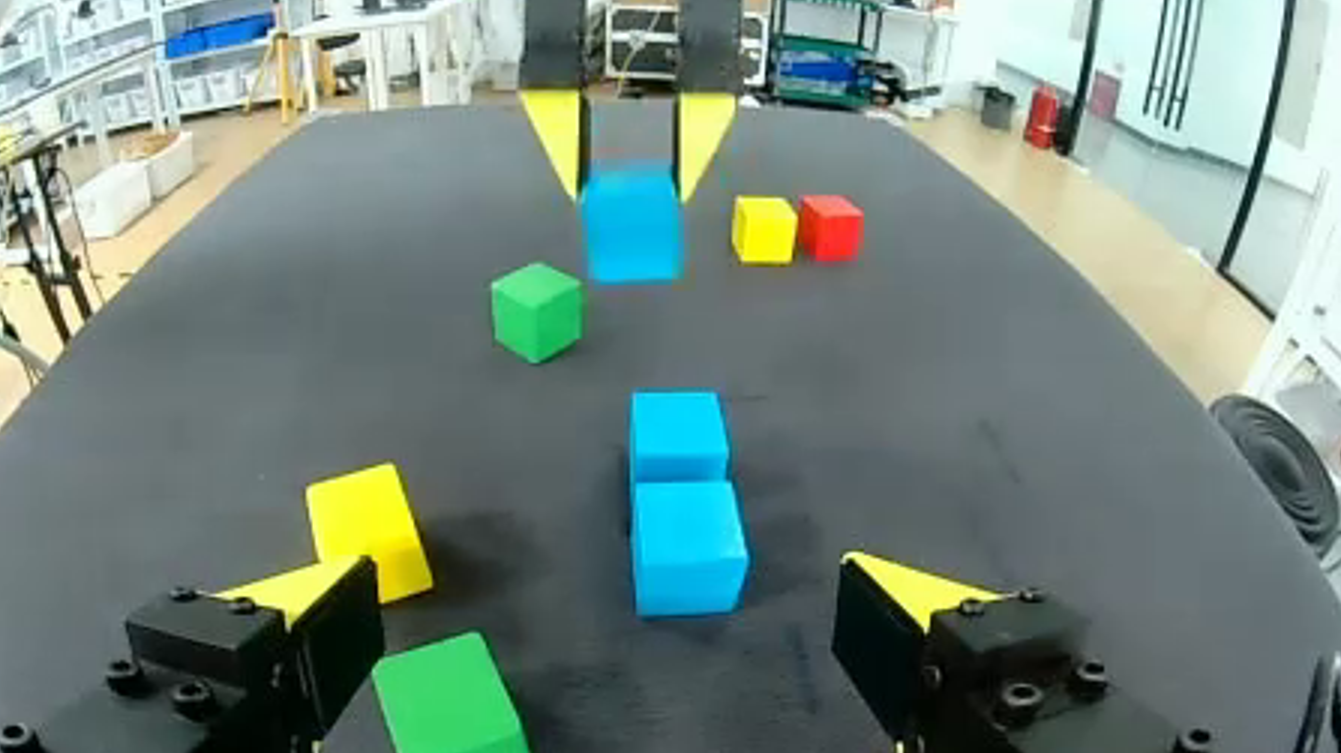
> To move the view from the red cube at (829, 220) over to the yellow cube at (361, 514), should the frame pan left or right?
Left.
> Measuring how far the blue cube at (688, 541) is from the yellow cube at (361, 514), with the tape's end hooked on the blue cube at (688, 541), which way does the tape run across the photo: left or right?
Left.
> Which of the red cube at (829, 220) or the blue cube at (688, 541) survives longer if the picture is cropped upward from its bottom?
The red cube.
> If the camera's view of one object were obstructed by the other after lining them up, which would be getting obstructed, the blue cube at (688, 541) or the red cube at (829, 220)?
The red cube.
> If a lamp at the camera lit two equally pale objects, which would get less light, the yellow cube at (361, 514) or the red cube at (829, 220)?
The red cube.
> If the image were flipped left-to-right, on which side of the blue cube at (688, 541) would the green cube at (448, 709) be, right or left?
Right.
